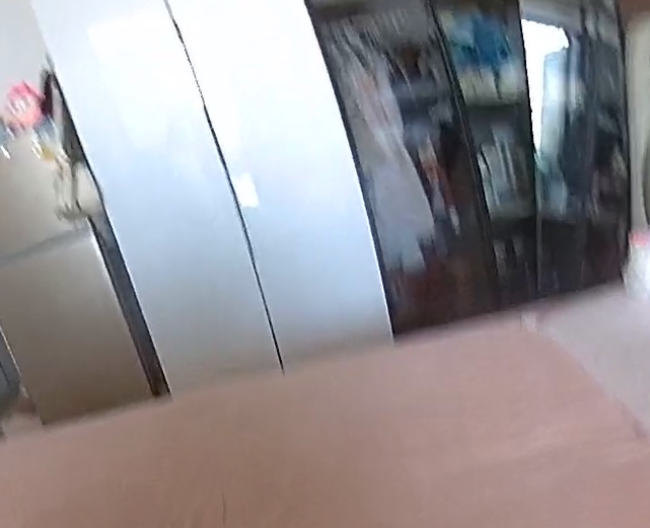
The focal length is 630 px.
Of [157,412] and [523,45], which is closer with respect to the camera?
[157,412]

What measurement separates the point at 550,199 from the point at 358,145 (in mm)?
632

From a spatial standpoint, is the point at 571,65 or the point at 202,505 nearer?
the point at 202,505

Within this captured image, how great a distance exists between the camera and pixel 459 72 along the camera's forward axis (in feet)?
6.14

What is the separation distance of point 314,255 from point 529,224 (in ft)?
2.37

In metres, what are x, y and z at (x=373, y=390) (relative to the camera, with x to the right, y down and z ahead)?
(0.086, 0.216, 1.081)

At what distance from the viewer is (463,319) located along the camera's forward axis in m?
2.08

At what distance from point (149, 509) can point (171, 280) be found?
3.569ft

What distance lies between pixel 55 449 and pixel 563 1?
1.91 m

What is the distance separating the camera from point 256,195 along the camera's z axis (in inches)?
72.48

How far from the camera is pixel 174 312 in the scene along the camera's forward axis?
190.8 cm

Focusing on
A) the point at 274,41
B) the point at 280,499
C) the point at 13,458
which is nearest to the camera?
the point at 280,499

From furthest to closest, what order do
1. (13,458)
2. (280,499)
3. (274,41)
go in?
1. (274,41)
2. (13,458)
3. (280,499)

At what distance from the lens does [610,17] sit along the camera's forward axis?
5.806 feet

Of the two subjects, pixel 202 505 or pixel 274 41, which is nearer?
pixel 202 505

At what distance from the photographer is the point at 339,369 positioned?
119.5cm

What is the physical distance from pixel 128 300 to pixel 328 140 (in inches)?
31.96

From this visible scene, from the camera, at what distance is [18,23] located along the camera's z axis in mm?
2031

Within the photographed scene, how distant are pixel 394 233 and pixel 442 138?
0.34 meters

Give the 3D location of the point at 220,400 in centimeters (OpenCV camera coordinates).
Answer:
(-20.0, 26.2, 117.0)

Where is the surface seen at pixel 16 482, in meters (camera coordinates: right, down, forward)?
(-0.574, 0.394, 1.018)

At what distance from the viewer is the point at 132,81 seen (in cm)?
172.0

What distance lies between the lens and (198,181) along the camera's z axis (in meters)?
1.81
